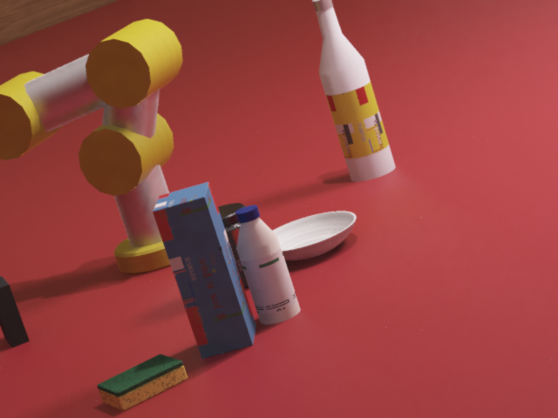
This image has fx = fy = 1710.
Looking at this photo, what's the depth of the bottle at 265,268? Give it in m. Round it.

2.2m, roughly.

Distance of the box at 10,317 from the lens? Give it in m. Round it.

Roughly 2.5m.

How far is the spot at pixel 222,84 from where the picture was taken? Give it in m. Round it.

Roughly 4.0m from the viewpoint.

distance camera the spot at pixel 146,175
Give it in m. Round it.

About 2.6m.

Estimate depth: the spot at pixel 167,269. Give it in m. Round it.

Approximately 2.6m.

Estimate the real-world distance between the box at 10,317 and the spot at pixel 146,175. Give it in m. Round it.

Just about 0.3m.

